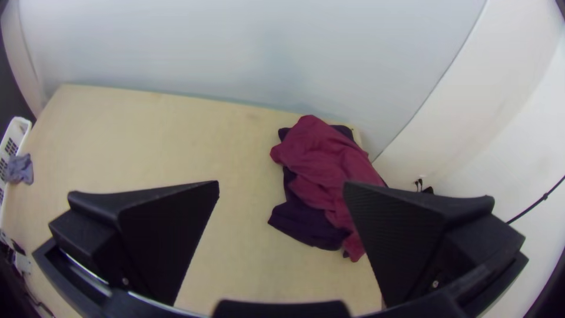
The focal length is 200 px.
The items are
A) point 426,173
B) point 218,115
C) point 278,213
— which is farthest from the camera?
point 426,173

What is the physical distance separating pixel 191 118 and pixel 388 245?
0.516 metres

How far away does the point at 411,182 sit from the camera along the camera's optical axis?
1.183m

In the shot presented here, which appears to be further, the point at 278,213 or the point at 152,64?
the point at 152,64

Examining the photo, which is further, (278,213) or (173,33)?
(173,33)

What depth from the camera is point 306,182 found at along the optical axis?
1.242 ft

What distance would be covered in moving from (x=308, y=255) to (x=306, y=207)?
0.323ft

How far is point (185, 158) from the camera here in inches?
16.33

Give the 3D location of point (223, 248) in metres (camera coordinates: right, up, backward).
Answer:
(-0.109, -0.209, -0.321)

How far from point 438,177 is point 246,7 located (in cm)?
161.2

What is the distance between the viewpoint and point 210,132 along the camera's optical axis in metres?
0.473

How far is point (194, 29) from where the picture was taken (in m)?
0.424

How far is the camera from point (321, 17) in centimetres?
41.6

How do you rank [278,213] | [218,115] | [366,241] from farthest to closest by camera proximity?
[218,115] > [278,213] > [366,241]

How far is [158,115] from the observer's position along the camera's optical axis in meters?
0.467

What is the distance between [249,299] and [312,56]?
0.570 meters

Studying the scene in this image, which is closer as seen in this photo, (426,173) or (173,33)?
(173,33)

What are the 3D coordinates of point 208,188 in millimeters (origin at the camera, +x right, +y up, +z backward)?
(-37, -27, -93)

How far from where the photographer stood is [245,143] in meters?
0.475

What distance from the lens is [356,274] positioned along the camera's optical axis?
0.326 metres

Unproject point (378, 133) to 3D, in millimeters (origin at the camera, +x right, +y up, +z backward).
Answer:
(390, 7, -762)

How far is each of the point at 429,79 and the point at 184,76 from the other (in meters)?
0.793

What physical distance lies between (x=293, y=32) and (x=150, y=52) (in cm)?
40.9
